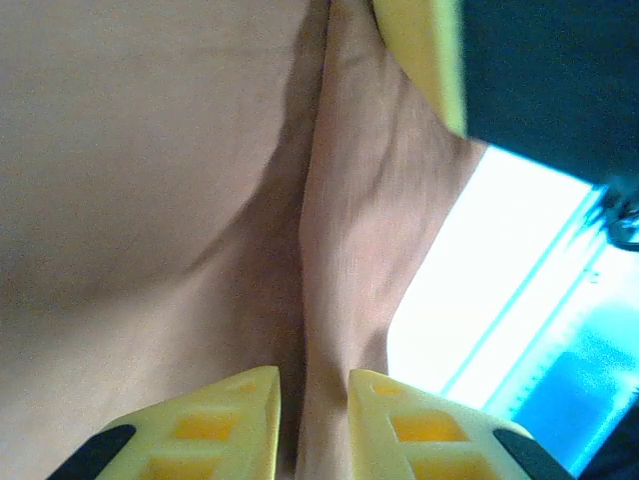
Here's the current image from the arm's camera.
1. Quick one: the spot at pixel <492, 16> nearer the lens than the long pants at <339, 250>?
yes
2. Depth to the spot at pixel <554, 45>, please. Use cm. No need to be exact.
6
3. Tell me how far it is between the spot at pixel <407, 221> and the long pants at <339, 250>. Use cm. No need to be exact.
4
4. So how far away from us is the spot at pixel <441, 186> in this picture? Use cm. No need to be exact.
16
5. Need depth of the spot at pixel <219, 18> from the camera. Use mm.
90
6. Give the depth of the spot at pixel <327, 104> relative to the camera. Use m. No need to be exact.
0.11
